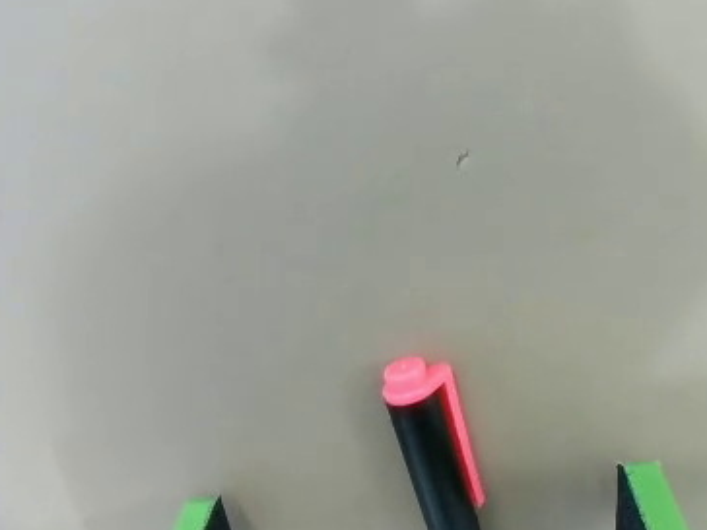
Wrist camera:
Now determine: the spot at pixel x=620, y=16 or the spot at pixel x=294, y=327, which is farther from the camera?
the spot at pixel x=294, y=327
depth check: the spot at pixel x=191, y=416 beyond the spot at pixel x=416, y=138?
yes
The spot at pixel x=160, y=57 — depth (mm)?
121 millimeters
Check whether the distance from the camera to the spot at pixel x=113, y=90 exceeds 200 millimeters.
no
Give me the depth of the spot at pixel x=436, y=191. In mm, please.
126 millimeters
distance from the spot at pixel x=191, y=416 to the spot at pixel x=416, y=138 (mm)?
74 millimeters
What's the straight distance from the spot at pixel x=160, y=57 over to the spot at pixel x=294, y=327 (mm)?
57 millimeters
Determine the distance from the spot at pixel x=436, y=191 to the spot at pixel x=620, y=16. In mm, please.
46 millimeters
